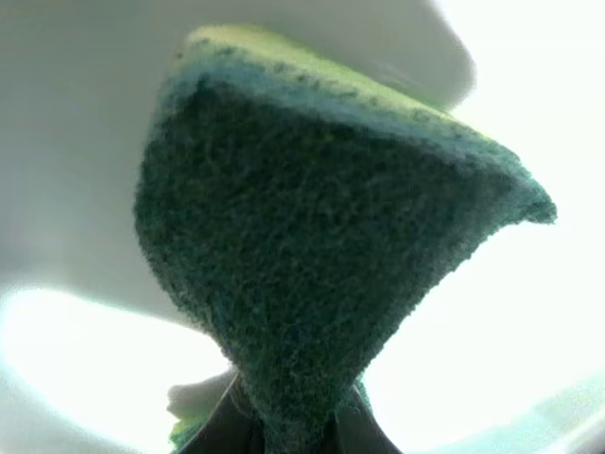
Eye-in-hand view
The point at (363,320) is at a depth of 2.6 inches.
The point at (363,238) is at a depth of 2.4 inches.
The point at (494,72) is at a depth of 3.3 inches.
